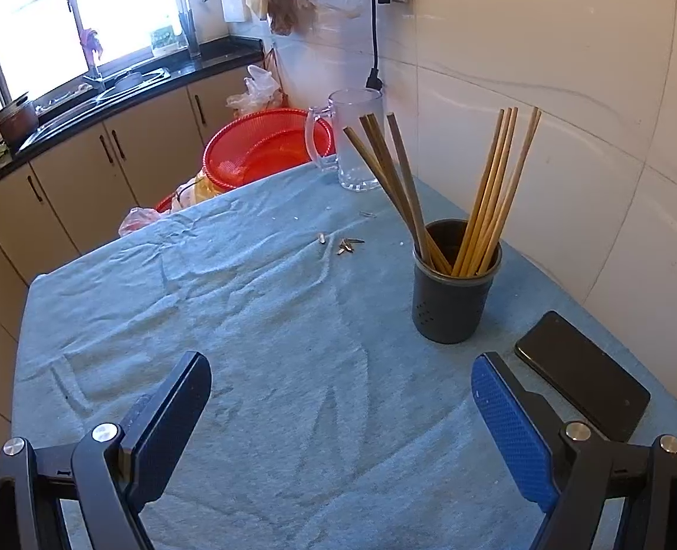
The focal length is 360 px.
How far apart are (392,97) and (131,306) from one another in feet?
2.13

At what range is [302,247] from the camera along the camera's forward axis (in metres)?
0.48

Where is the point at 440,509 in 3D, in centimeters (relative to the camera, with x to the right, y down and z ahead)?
(8.2, 19.2, 24.2)

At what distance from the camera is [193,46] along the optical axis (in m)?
1.45

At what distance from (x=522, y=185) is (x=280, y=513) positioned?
0.55 meters

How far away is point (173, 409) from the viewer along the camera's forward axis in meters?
0.09

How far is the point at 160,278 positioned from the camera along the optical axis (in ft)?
1.53

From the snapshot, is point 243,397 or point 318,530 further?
point 243,397

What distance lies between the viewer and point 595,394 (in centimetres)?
27.7

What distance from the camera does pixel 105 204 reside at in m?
1.31

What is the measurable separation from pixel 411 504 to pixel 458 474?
4.7 cm

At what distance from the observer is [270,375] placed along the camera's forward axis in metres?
0.35

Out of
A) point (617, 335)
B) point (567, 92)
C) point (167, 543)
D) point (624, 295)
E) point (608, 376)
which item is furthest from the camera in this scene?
point (617, 335)

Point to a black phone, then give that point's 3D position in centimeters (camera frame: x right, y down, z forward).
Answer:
[581, 374], at (24.4, 10.4, 29.6)

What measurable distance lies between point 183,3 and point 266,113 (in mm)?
1160

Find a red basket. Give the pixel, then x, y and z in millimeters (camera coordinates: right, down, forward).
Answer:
(266,147), at (-211, -369, 995)

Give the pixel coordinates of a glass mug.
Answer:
(344, 161)

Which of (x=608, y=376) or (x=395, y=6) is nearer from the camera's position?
(x=608, y=376)

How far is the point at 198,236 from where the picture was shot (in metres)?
0.52

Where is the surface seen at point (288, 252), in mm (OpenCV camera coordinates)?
(-67, -29, 477)

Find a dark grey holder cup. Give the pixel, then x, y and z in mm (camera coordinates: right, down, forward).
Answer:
(449,297), at (96, 21, 305)
